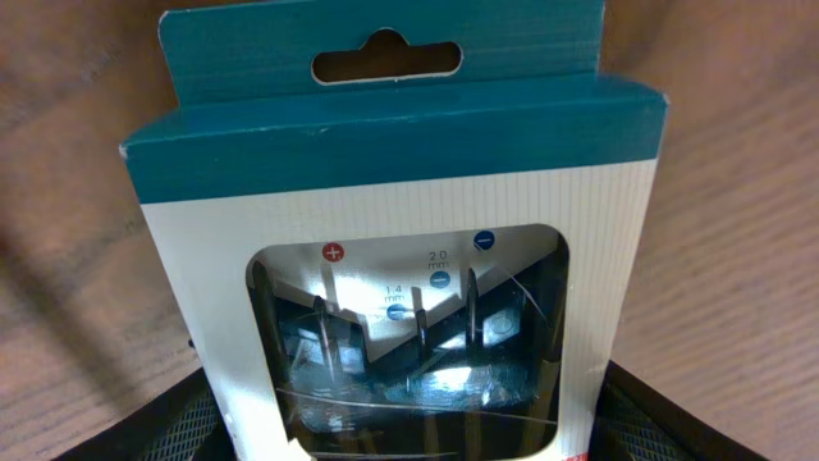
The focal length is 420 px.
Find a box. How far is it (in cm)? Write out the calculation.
Location: (393, 213)
Endpoints: (150, 229), (640, 229)
Apparent size = 640 - 150 = 490 px
Physical size ≈ 7.0 cm
Depth = focal length * physical size / apparent size = 420 * 7.0 / 490 = 6.0 cm
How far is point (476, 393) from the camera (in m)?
0.073
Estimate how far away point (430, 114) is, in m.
0.052
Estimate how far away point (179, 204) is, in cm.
5.6
